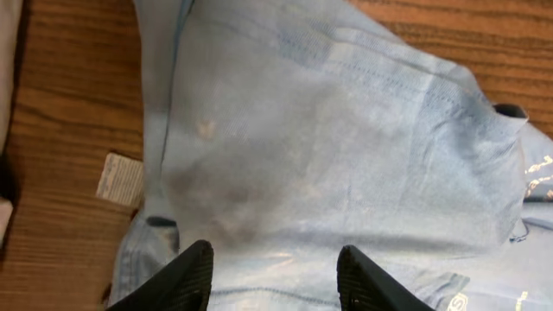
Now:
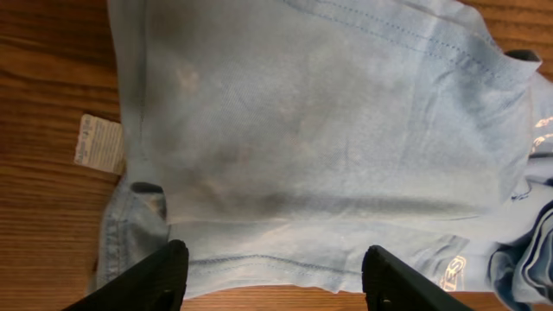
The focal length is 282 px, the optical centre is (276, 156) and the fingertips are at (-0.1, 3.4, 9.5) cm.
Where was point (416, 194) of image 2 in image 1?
[416, 233]
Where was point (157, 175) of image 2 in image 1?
[172, 211]
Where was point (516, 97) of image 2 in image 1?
[507, 147]
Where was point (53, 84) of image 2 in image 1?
[84, 126]
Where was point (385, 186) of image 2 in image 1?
[386, 224]
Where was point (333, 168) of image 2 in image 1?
[337, 207]
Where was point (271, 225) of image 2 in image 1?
[276, 259]
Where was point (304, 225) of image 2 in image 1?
[308, 259]
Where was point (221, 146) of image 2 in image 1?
[233, 187]
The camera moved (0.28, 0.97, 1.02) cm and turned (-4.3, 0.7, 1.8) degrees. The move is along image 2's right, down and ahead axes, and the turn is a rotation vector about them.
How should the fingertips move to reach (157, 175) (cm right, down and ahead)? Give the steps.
In image 1: (172, 211)
Lens distortion: small
Corrected for the turn = (172, 211) rotated by (4.3, -0.7, -1.8) degrees = (171, 193)
Shift in y = 193 - 175 = 18 px
Pixels from centre = 193 - 156 = 37 px
Depth = (focal length * move down - pixels from centre * move ahead) / shift = (282 * 0.97 - 37 * 1.02) / 18 = (273.54 - 37.74) / 18 = 235.8 / 18 = 13.1 cm
Right of the camera = (x - centre x) * depth / focal length = (157 - 276) * 13.1 / 282 = -5.5 cm
Down from the camera = (y - centre y) * depth / focal length = (175 - 156) * 13.1 / 282 = 0.9 cm
Offset = (right, down, depth) - fingertips = (-5.5, 0.9, 13.1) - (-0.1, 3.4, 9.5) = (-5.4, -2.5, 3.6) cm
Between the fingers? no
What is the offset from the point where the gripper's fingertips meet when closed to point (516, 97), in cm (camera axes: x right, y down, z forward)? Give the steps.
In image 1: (507, 147)
Lens distortion: small
Corrected for the turn = (507, 147) rotated by (4.3, -0.7, -1.8) degrees = (502, 119)
Shift in y = 119 - 97 = 22 px
Pixels from centre = 119 - 156 = -37 px
Depth = (focal length * move down - pixels from centre * move ahead) / shift = (282 * 0.97 - (-37) * 1.02) / 22 = (273.54 - (-37.74)) / 22 = 311.28 / 22 = 14.1 cm
Right of the camera = (x - centre x) * depth / focal length = (516 - 276) * 14.1 / 282 = 12.0 cm
Down from the camera = (y - centre y) * depth / focal length = (97 - 156) * 14.1 / 282 = -2.9 cm
Offset = (right, down, depth) - fingertips = (12.0, -2.9, 14.1) - (-0.1, 3.4, 9.5) = (12.1, -6.3, 4.6) cm
Between the fingers? no
